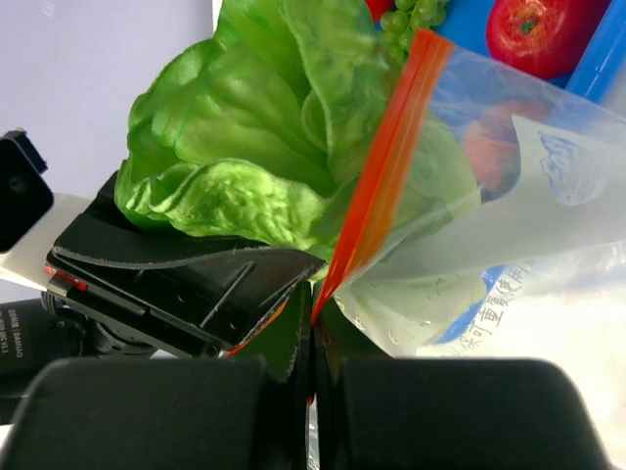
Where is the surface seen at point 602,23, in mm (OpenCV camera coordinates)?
(140, -106, 186)

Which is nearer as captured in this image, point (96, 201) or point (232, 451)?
point (232, 451)

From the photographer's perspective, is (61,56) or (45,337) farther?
(61,56)

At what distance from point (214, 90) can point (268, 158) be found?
26 mm

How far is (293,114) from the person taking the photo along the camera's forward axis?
0.383 ft

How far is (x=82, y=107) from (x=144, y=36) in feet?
0.607

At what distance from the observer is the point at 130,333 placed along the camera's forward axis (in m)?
0.190

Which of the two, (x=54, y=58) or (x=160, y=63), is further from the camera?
(x=160, y=63)

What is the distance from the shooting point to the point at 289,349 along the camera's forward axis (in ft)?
0.271

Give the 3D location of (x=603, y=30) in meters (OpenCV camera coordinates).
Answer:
(0.140, -0.102, 0.186)

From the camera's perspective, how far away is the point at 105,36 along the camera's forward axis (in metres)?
0.701

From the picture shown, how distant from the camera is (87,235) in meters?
0.173

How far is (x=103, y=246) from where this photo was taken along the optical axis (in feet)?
0.559

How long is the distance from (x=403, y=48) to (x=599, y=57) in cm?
22.7

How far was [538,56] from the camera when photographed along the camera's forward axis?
0.258 m

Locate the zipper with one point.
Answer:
(376, 176)

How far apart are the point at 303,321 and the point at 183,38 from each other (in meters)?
0.859

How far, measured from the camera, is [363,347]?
8.4 centimetres
